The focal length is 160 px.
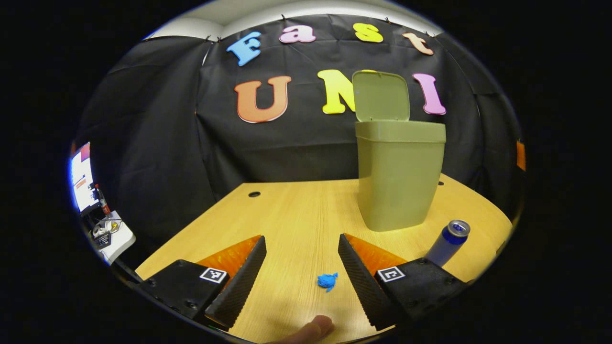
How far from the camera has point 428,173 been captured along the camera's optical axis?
0.252 meters

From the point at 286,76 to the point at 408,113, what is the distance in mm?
659

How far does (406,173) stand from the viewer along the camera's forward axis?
0.861ft

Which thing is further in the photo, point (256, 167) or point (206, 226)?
point (256, 167)

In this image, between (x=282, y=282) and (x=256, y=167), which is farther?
(x=256, y=167)

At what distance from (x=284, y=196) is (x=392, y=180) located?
0.416 m

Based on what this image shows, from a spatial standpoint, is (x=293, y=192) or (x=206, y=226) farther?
(x=293, y=192)

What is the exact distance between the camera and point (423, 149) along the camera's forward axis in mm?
236

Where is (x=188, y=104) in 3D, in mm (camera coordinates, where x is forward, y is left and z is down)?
(601, 667, -468)

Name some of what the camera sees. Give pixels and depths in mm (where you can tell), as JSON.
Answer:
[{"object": "olive-green bin", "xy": [396, 177], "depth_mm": 270}, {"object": "small blue crumpled paper", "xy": [326, 280], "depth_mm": 198}, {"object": "wooden table", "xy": [296, 210], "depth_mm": 474}, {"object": "upright blue pop can", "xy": [449, 241]}]

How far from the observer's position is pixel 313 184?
68.6 cm

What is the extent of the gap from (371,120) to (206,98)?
89.5cm

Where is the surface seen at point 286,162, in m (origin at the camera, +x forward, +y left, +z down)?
(0.775, 0.091, -0.078)

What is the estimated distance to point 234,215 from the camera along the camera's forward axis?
45.8 centimetres

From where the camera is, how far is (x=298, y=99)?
0.703m

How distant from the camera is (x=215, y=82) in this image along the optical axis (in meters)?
0.647

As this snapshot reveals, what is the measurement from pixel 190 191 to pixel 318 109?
2.819ft

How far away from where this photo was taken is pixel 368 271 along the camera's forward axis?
0.247 ft
